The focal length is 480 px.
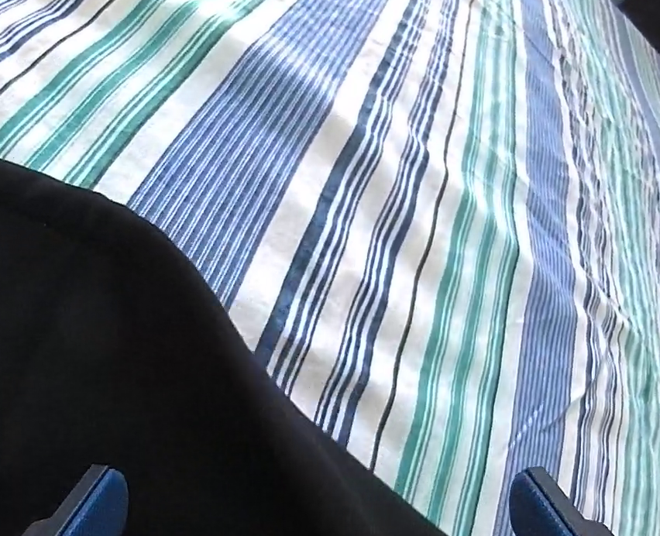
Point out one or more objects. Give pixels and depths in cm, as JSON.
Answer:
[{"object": "striped bed", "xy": [401, 172], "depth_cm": 23.6}]

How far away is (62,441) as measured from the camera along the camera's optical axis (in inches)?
4.56

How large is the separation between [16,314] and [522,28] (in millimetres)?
529

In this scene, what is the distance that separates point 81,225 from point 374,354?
118 millimetres

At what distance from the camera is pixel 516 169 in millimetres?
306

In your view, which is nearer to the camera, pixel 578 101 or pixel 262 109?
pixel 262 109

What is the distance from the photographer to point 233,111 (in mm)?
199

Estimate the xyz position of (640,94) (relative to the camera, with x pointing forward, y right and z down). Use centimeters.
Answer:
(69.4, 55.5, -33.6)

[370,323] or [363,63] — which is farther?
[363,63]

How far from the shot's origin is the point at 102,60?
178 millimetres

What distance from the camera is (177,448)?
0.412ft

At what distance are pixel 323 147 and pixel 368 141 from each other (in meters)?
0.029

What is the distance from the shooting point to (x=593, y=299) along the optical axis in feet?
0.989

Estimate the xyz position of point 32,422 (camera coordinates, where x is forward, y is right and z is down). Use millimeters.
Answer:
(114, -87, 42)

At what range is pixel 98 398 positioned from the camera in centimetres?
12.5

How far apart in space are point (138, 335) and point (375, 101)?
181 millimetres

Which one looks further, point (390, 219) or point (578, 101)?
point (578, 101)

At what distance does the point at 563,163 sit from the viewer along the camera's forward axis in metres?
0.357
